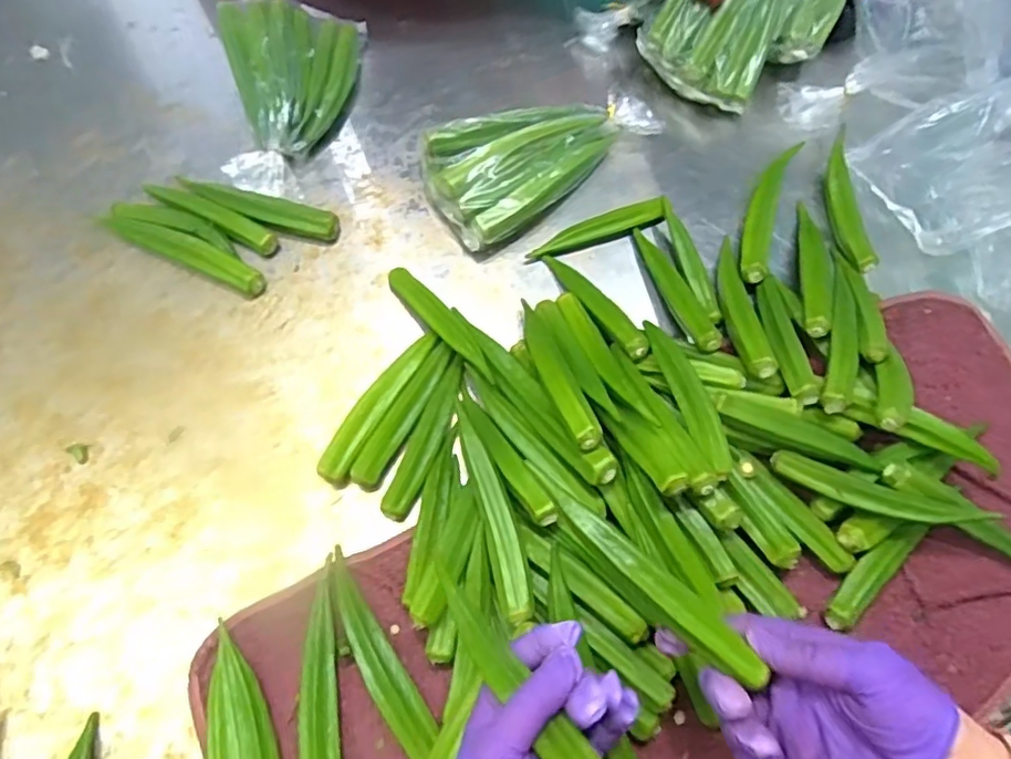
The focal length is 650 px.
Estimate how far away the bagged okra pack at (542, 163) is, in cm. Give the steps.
Endpoints: (456, 236), (642, 102)
True size ~ 20.5 cm
Size in pixels = sqrt((642 - 456)**2 + (236 - 102)**2) = 229 px
Distance = focal length * true size / size in pixels = 650 * 20.5 / 229 = 58.2 cm
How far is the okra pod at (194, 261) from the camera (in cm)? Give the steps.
Endpoints: (107, 215), (265, 287)
True size ~ 14.6 cm
Size in pixels = sqrt((265 - 107)**2 + (287 - 215)**2) = 174 px
Distance = focal length * true size / size in pixels = 650 * 14.6 / 174 = 54.5 cm
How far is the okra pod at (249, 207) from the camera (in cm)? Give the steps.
Endpoints: (178, 182), (339, 229)
True size ~ 14.5 cm
Size in pixels = sqrt((339 - 178)**2 + (229 - 182)**2) = 168 px
Distance = focal length * true size / size in pixels = 650 * 14.5 / 168 = 56.1 cm
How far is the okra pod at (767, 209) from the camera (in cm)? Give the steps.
Endpoints: (790, 147), (752, 284)
True size ~ 12.3 cm
Size in pixels = sqrt((790 - 752)**2 + (284 - 147)**2) = 142 px
Distance = focal length * true size / size in pixels = 650 * 12.3 / 142 = 56.3 cm
